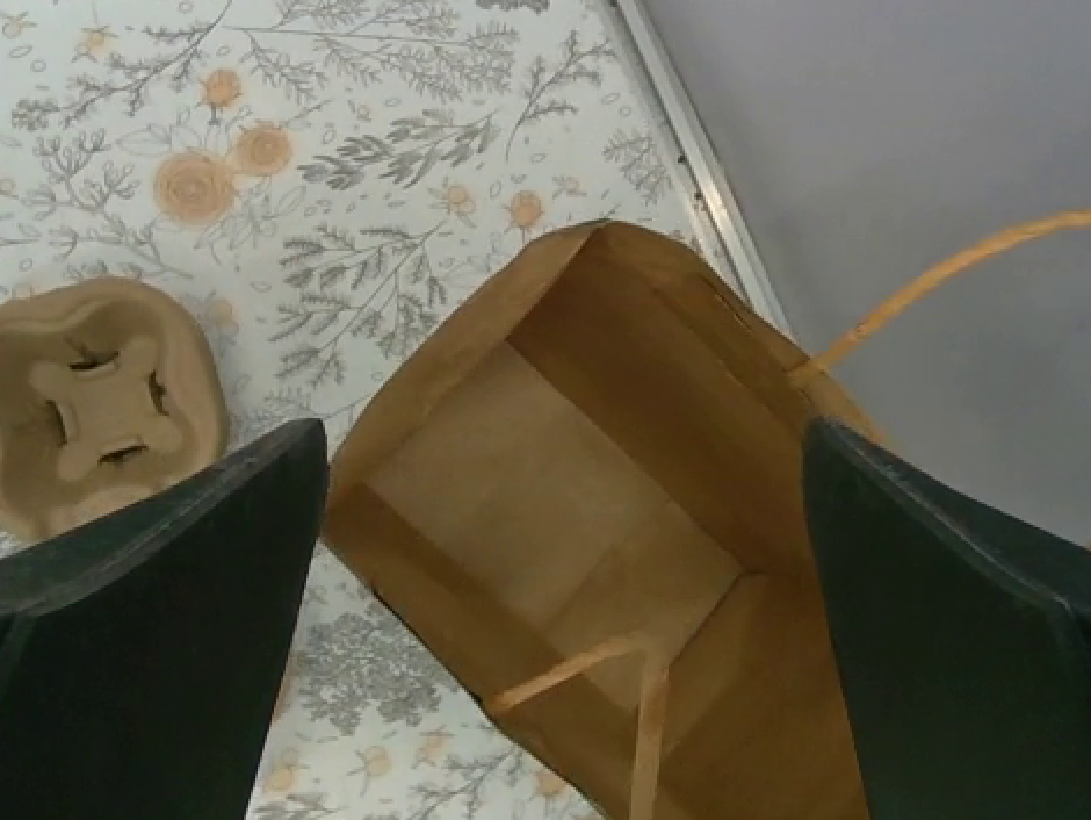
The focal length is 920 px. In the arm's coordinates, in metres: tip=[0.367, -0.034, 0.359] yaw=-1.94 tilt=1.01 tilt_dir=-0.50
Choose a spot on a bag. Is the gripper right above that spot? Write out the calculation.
Bag: pixel (565, 493)
Where the gripper would land: (444, 440)
Offset right in the image ≈ 0.065 m
Offset up in the image ≈ -0.029 m
Image right, in the arm's axes = (cos(yaw), sin(yaw)) = (cos(-1.94), sin(-1.94)) = (-0.361, -0.933)
Image up, in the arm's axes = (-sin(yaw), cos(yaw)) = (0.933, -0.361)
Move = offset right * image right + offset up * image up = 0.065 * (-0.361, -0.933) + (-0.029) * (0.933, -0.361) = (-0.051, -0.050) m
New position = tip + move = (0.367, -0.034) + (-0.051, -0.050) = (0.316, -0.084) m
Length of the move = sqrt((-0.051)^2 + (-0.050)^2) = 0.071 m
Lined up (within 0.02 m)? 0.071 >= 0.02, so no
